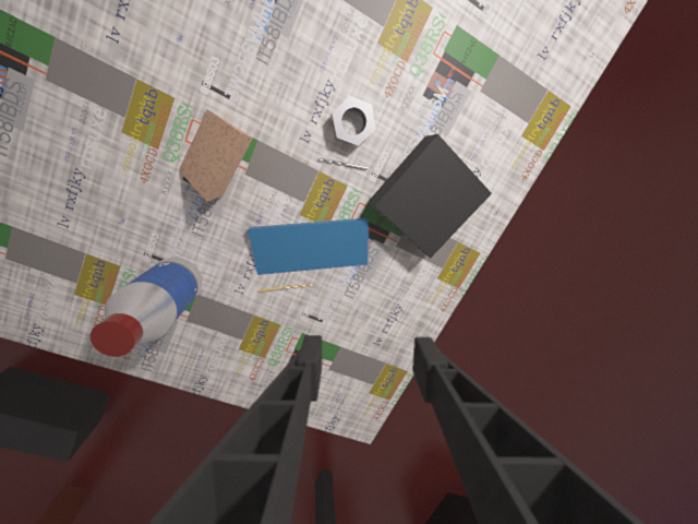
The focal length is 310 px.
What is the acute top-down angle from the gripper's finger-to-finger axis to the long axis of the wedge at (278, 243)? 4°
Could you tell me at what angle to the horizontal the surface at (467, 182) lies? 0°
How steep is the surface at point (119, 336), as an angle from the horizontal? 0°
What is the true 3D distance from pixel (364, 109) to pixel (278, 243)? 16.0 cm
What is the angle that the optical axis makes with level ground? 71°
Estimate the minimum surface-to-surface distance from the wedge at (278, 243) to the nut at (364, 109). 7.5 cm
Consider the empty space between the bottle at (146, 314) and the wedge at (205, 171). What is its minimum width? 8.3 cm
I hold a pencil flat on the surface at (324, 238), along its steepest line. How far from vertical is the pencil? 77°
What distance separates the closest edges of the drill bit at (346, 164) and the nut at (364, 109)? 1.7 cm
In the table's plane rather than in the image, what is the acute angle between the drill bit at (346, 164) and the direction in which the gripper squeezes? 9°
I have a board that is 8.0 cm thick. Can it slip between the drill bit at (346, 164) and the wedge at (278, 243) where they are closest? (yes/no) no
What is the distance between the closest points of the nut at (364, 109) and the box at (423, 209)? 4.5 cm
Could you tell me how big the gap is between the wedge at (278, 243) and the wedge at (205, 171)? 4.1 cm
